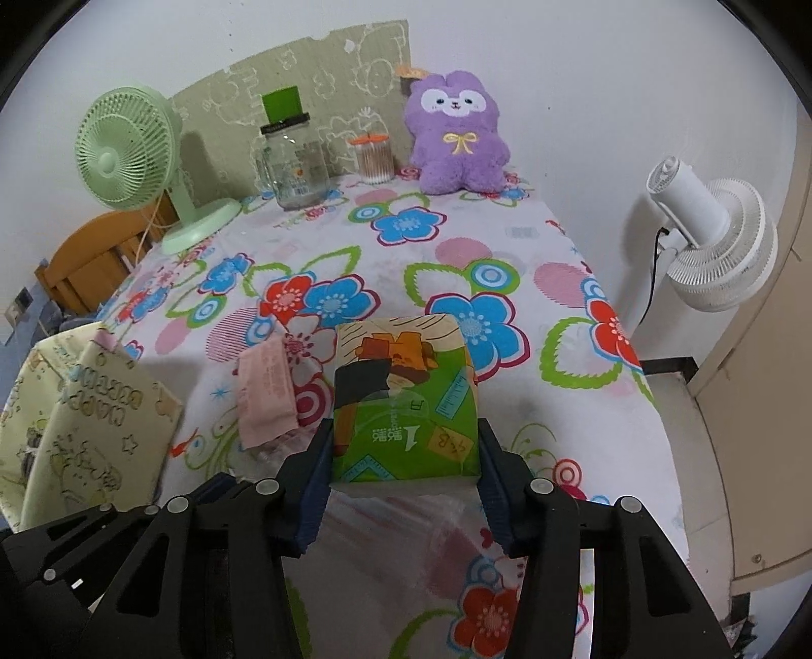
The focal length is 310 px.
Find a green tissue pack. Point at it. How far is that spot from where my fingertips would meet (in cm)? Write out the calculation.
Where the fingertips would meet: at (406, 433), depth: about 12.9 cm
Green tissue pack: at (406, 405), depth: about 10.7 cm
Forward = object depth - fingertip depth = 10.7 - 12.9 = -2.2 cm
Right of the fingertips: about 0.0 cm
Down from the fingertips: about -1.6 cm
Distance = sqrt(forward^2 + right^2 + down^2) = sqrt((-2.2)^2 + 0.0^2 + (-1.6)^2) = 2.7 cm
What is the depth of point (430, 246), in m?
0.290
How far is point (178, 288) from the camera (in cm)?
32.1
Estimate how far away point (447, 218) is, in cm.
32.8
